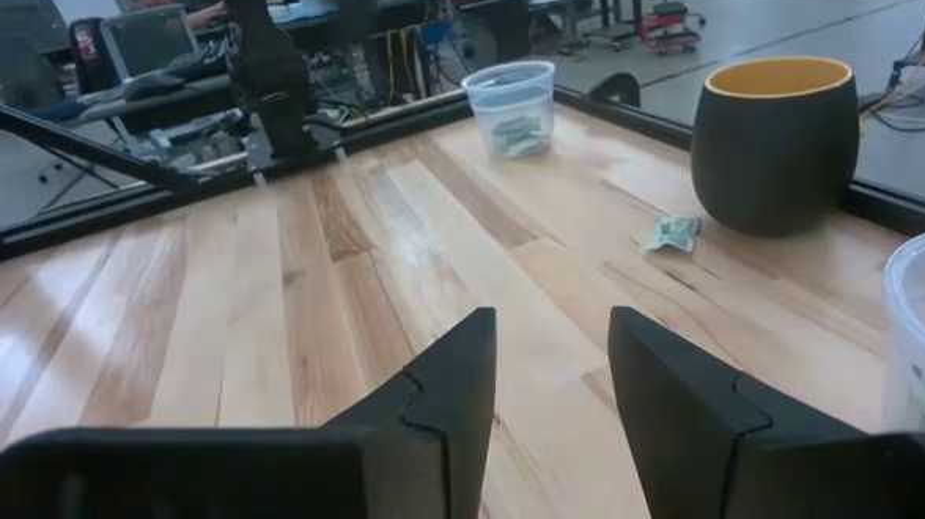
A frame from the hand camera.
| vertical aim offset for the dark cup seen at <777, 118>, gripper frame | up by 16 mm |
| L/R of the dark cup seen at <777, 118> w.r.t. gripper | right |
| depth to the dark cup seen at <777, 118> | 306 mm |
